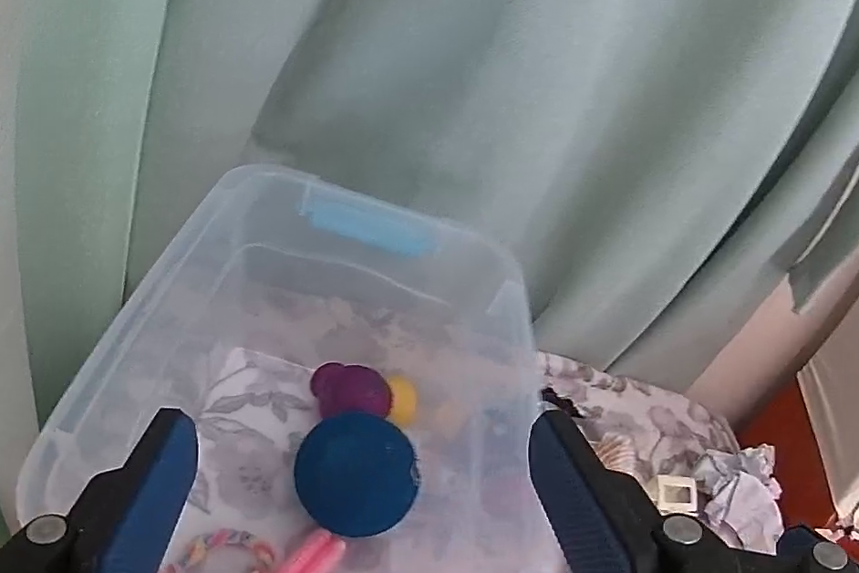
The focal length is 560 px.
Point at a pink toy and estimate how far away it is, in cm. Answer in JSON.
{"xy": [304, 572], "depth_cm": 31.6}
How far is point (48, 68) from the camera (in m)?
0.274
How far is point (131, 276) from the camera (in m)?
0.476
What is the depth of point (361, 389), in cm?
40.2
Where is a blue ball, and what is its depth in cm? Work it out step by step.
Position in the image: (354, 462)
Opposite edges: (294, 474), (418, 474)
Size in the image = 418 - 294 = 124 px
Real size ≈ 7.7 cm
Depth = focal length · real size / size in the image = 560 · 7.7 / 124 = 34.8 cm
